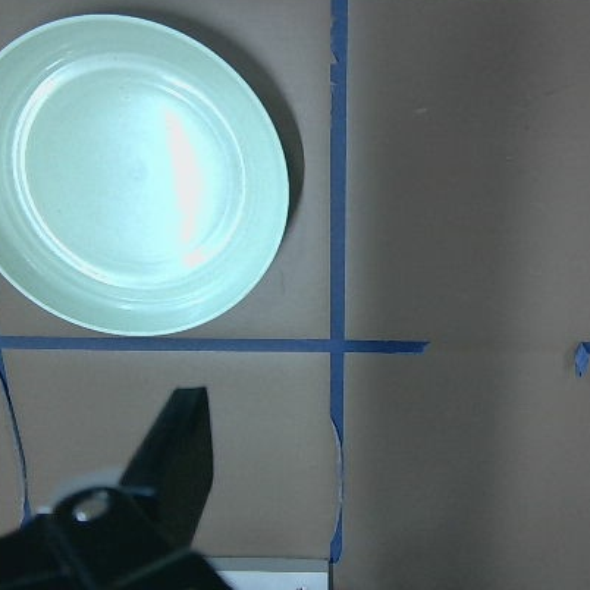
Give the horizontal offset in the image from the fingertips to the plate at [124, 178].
16.7 centimeters left
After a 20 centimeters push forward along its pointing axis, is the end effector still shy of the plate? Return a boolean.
true
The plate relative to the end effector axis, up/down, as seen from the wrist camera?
1.8 centimeters up
